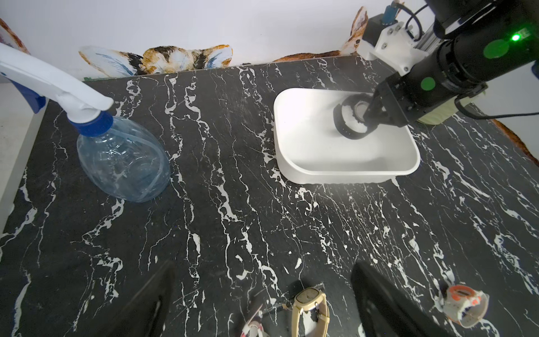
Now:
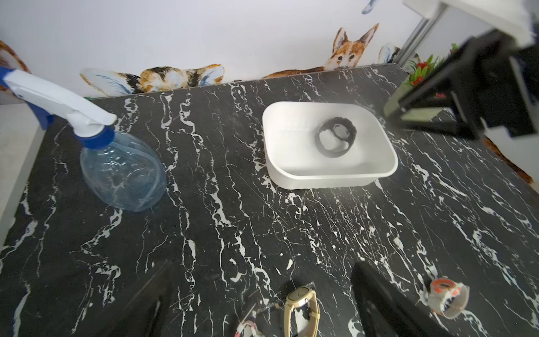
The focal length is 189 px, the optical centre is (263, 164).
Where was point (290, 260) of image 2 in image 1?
[299, 259]
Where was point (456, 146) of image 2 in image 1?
[480, 142]
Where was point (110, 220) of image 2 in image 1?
[111, 210]
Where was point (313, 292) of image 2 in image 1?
[323, 295]
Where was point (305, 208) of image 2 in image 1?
[316, 204]
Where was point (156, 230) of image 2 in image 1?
[160, 222]
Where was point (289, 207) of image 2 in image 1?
[299, 203]
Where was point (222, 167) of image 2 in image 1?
[229, 157]
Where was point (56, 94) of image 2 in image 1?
[43, 73]
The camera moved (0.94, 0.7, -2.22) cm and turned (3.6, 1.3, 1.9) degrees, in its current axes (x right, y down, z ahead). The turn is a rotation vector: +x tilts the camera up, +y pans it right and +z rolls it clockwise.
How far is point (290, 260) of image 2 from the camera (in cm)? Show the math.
In image 1: (299, 259)
Lens distortion: small
Without the rotation = (299, 259) rotated by (-3.6, -1.3, -1.9) degrees = (299, 273)
Shift in y = 273 − 260 = 13 px
Pixels from centre = 273 − 164 = 109 px
Depth = (focal length × move down − pixels from centre × move ahead) ÷ shift = (189 × 0.7 − 109 × (-2.22)) ÷ 13 = (132.3 − (-241.98)) ÷ 13 = 374.28 ÷ 13 = 28.8 cm
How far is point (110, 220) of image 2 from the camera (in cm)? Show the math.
In image 1: (111, 210)
Lens distortion: small
Without the rotation = (111, 210) rotated by (-3.6, -1.3, -1.9) degrees = (103, 229)
Shift in y = 229 − 220 = 9 px, too small to triangulate
Depth ≈ 28.2 cm
